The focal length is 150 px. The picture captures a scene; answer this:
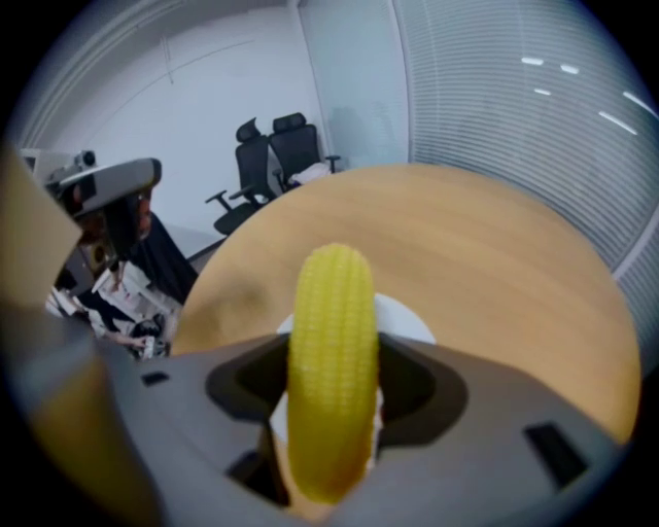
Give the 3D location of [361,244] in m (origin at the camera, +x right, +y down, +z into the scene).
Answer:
(0.045, -0.023, 0.232)

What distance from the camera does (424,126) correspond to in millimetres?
540

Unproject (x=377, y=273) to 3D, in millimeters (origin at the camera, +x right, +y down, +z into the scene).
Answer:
(56, 17, 189)

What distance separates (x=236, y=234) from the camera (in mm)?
330

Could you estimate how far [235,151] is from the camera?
1190 mm

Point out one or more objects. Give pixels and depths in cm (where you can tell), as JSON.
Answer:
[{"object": "round wooden worktop", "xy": [494, 247]}, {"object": "corn cob", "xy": [332, 345], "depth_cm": 7.8}]

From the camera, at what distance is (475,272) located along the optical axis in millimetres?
159

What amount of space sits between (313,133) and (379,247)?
173.5cm

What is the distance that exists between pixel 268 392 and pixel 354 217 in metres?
0.282

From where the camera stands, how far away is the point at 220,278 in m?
0.232

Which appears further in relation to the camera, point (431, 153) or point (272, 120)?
point (272, 120)

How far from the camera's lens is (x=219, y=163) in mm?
1274

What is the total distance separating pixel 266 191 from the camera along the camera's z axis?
1.297 meters

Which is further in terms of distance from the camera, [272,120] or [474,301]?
[272,120]

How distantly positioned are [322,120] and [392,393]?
1948 mm

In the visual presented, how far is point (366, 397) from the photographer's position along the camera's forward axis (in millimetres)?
67

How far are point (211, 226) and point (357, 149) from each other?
1830 millimetres
